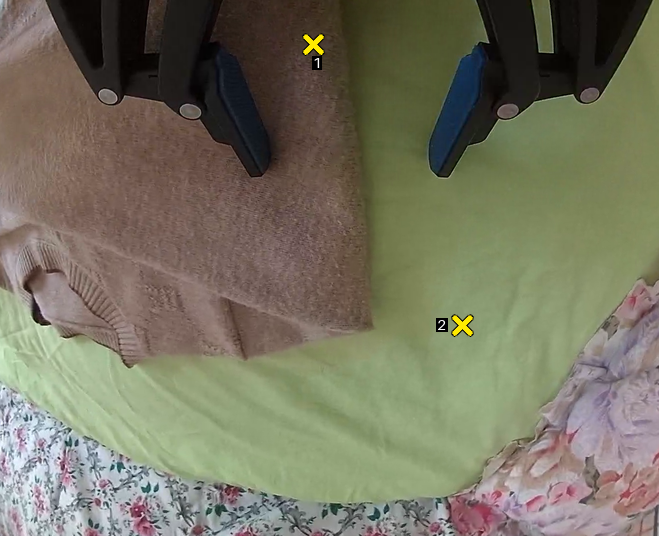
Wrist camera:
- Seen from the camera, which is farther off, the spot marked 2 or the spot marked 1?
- The spot marked 2
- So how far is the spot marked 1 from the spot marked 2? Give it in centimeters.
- 16.9 cm
